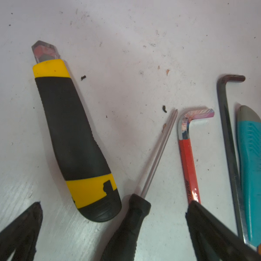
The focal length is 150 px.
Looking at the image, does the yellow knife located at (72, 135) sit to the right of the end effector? No.
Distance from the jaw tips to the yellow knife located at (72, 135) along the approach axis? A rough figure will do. I'd say 0.05 meters.
